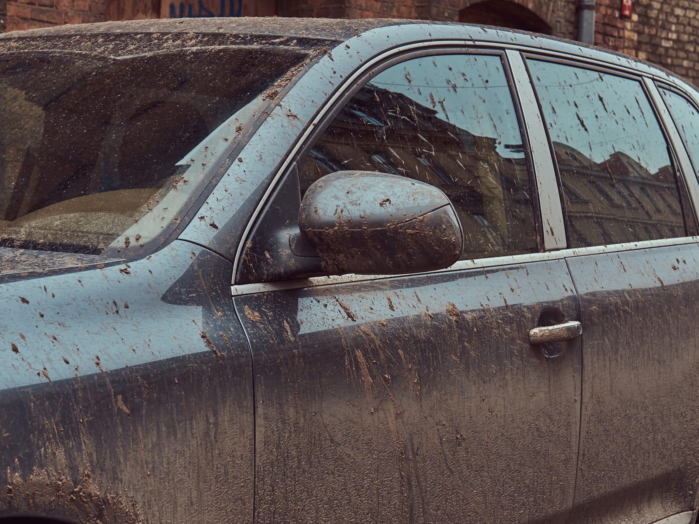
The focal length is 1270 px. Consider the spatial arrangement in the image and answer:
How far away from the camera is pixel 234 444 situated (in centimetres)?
215

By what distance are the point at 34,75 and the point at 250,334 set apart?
96 cm

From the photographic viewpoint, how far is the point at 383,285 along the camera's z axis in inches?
100

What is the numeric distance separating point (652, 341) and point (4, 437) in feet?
6.29

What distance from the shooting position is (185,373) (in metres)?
2.10

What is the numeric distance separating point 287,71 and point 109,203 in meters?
0.47

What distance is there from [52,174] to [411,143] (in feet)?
2.58

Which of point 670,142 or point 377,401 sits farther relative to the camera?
point 670,142

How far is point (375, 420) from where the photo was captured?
242cm

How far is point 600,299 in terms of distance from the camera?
310cm

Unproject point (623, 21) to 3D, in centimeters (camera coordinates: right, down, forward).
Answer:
(306, -268, 1419)

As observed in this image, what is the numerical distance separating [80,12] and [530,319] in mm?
6497

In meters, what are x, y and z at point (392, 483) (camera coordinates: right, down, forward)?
(0.08, 0.43, 2.46)

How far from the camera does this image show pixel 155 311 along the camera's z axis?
83.6 inches

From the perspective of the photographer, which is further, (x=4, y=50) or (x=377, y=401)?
(x=4, y=50)

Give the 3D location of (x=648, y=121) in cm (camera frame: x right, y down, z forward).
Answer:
(88, -41, 375)

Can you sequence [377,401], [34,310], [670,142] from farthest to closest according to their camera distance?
[670,142]
[377,401]
[34,310]

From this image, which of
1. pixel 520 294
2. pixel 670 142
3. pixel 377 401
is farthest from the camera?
pixel 670 142

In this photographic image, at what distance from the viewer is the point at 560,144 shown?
10.6ft

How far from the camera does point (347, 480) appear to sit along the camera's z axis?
2.35 metres

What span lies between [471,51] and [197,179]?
3.19 ft

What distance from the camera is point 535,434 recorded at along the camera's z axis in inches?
111

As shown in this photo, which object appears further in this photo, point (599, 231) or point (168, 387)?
point (599, 231)
